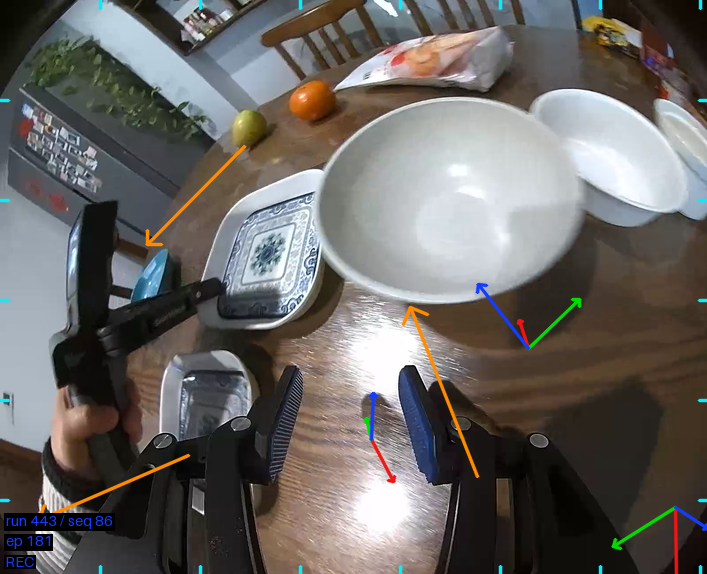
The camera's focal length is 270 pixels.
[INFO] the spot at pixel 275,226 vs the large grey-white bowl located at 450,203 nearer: large grey-white bowl located at 450,203
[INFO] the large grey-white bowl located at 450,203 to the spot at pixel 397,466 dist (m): 0.166
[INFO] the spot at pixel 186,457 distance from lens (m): 0.063
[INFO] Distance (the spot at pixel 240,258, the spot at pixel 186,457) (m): 0.220
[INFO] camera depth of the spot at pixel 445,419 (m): 0.081
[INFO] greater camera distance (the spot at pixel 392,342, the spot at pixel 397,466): spot at pixel 392,342
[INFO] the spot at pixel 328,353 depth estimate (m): 0.178
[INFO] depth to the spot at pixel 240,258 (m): 0.254
